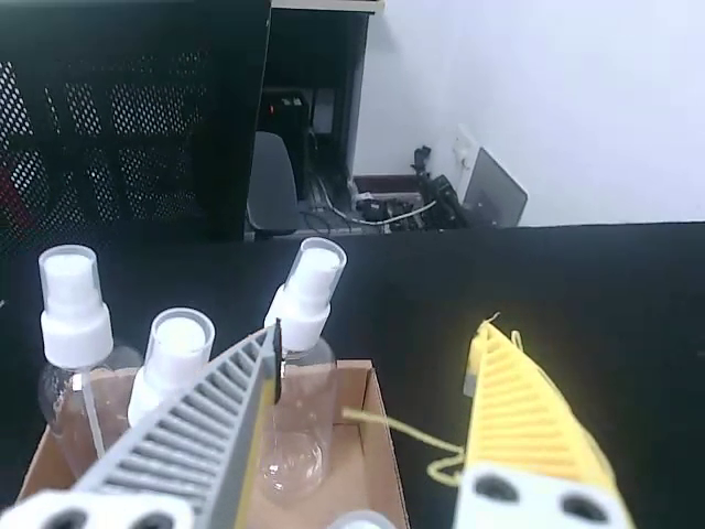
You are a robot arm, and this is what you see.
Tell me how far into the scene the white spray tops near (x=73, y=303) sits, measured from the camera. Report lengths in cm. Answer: 17.3
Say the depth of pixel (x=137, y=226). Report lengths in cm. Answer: 48.8
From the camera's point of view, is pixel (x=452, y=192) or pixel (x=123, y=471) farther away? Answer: pixel (x=452, y=192)
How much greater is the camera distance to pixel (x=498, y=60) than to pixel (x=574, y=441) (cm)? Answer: 123.5
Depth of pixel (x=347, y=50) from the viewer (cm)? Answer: 145.8
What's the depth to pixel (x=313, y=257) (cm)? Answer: 17.5
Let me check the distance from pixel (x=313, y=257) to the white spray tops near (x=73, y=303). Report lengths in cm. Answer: 8.4
